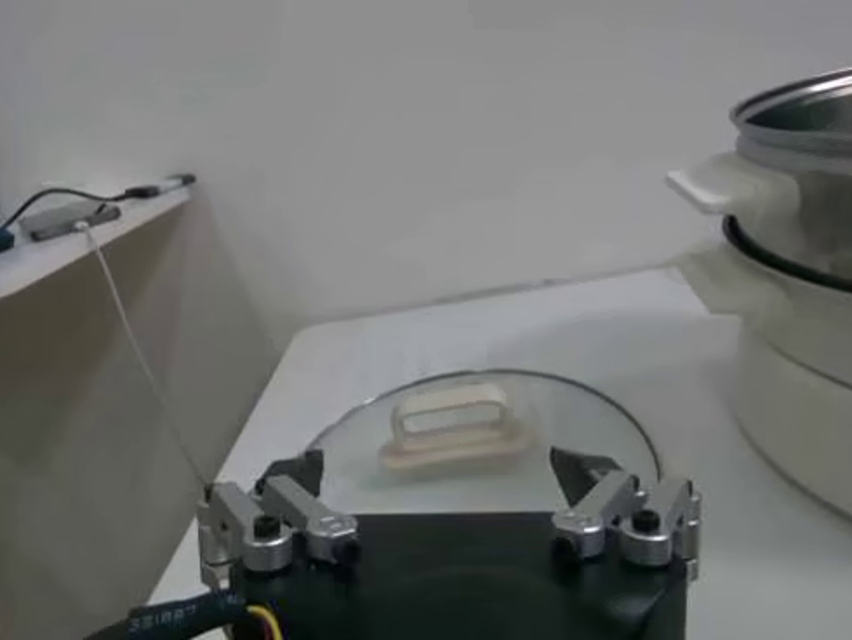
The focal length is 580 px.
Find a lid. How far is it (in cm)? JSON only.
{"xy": [440, 449], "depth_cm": 42.0}
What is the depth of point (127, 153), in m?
0.703
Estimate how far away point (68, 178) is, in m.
0.723
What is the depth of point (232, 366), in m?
0.811
